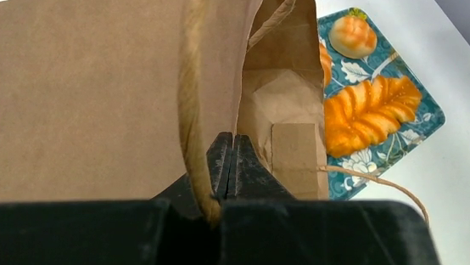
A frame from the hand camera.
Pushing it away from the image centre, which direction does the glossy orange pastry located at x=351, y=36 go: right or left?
right
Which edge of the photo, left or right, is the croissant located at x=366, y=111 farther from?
left
